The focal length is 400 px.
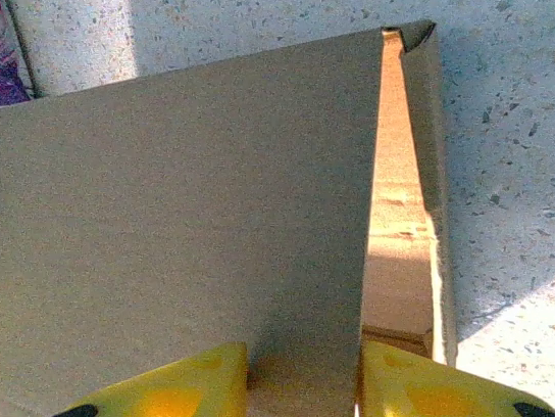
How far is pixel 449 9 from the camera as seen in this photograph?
0.456 feet

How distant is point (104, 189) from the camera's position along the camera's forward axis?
5.49 inches

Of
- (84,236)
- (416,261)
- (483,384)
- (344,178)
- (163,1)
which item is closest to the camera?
(483,384)

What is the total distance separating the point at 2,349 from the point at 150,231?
0.085 meters

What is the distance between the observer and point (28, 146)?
174mm

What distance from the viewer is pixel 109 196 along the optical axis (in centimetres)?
13.7

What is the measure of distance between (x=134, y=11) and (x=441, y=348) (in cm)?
22.5

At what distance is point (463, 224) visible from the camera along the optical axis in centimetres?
16.0

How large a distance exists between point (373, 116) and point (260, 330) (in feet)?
0.187

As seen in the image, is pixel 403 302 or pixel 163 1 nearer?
pixel 403 302

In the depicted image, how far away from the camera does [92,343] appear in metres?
0.127

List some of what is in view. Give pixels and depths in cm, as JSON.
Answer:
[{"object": "paper box", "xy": [172, 221], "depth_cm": 11.9}]

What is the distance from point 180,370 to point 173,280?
0.134 feet

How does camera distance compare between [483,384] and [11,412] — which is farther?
[11,412]

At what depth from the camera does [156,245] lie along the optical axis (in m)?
0.121

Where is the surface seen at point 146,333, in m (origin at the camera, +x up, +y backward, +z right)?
(-0.036, -0.116, -0.038)

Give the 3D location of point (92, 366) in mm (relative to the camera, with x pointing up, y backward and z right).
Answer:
(-49, -125, -57)

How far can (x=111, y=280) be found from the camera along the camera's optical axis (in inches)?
5.06
